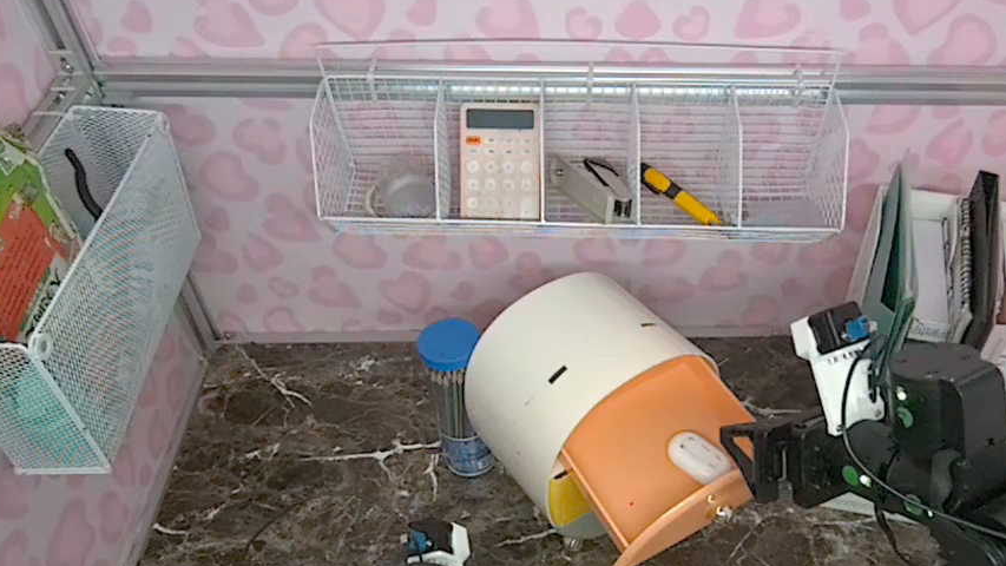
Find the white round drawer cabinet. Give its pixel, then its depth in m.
(545, 351), 0.931 m
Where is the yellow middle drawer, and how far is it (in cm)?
(566, 501), 88.1 cm
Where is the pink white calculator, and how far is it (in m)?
(500, 172), 0.973 m
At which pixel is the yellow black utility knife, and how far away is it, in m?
(659, 183), 1.004 m
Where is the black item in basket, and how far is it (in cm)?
(78, 169), 90.0 cm
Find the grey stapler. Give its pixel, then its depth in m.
(604, 203), 0.912 m
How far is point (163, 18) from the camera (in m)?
0.932
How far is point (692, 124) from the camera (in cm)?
104.3
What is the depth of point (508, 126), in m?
0.972
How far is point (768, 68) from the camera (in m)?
0.974
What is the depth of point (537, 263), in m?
1.191
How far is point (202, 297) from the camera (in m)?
1.223
